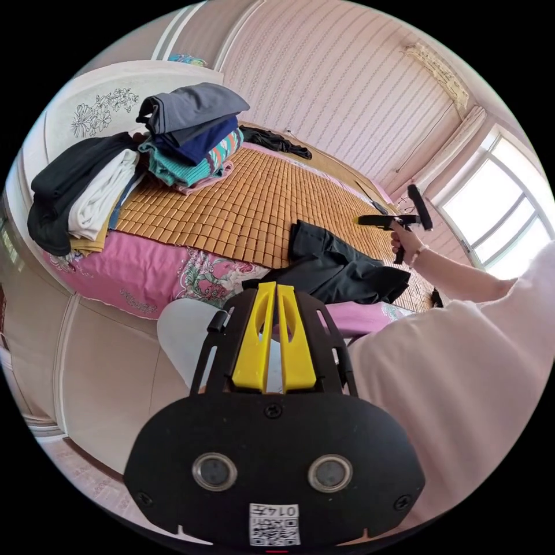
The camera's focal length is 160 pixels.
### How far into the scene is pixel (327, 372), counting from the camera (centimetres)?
6.4 cm

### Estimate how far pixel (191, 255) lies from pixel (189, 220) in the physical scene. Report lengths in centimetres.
13.0 cm

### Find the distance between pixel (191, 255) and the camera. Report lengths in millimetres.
370 mm

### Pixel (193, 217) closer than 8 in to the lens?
No

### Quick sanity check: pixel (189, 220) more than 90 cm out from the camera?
No

